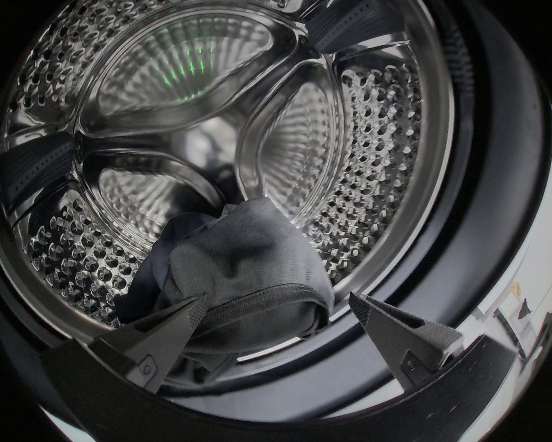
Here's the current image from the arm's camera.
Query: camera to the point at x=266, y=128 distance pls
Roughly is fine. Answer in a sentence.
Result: The point at x=266, y=128 lies at roughly 0.20 m from the camera.
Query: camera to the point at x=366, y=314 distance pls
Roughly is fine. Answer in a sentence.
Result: The point at x=366, y=314 lies at roughly 0.07 m from the camera.
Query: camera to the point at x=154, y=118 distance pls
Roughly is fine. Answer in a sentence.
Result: The point at x=154, y=118 lies at roughly 0.14 m from the camera.
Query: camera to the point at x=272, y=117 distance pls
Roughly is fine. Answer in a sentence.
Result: The point at x=272, y=117 lies at roughly 0.20 m from the camera.
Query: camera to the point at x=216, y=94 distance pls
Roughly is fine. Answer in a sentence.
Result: The point at x=216, y=94 lies at roughly 0.15 m from the camera.
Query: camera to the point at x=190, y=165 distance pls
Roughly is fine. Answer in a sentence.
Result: The point at x=190, y=165 lies at roughly 0.19 m from the camera.
